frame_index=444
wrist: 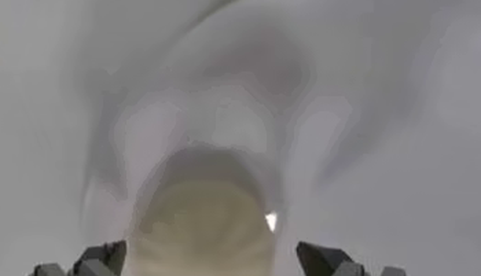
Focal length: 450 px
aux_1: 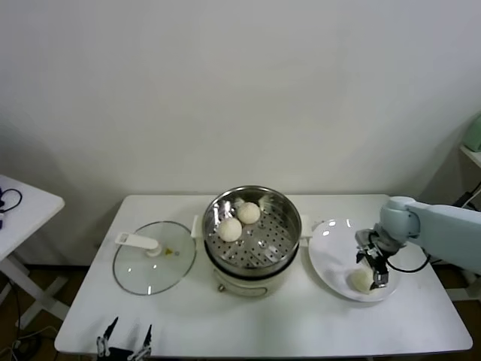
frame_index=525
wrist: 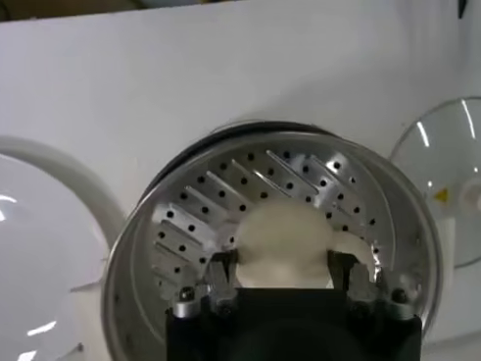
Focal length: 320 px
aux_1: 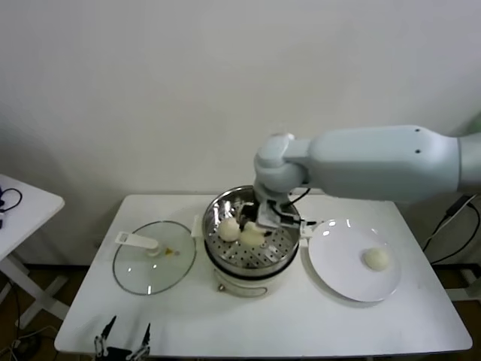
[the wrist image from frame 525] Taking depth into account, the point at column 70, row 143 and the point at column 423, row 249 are 43.5 cm apart.
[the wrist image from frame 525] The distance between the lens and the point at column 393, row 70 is 44.6 cm.
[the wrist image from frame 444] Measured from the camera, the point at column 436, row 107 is 27.5 cm away.
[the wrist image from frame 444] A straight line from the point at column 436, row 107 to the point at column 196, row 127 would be 14.1 cm long.
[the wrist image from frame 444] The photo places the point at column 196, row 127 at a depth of 25.7 cm.
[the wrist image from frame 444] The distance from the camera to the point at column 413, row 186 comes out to 28.1 cm.
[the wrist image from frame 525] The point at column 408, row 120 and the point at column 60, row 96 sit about 48.4 cm from each other.
